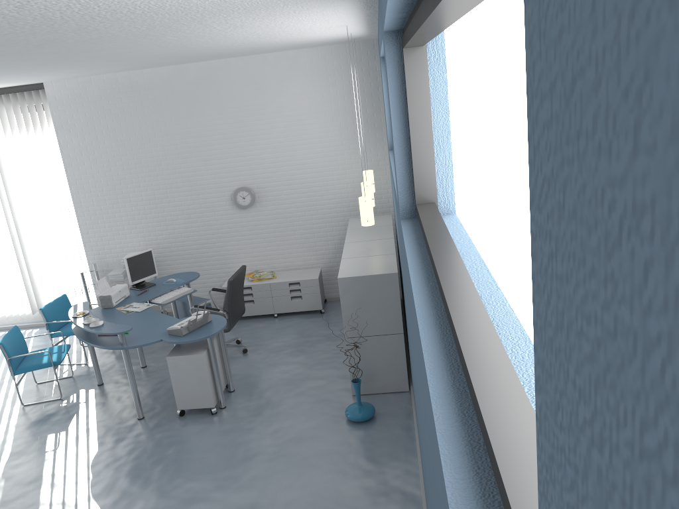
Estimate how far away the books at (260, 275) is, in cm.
756.6
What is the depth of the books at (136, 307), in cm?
616.0
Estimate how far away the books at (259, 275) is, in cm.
755.9
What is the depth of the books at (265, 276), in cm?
757.0
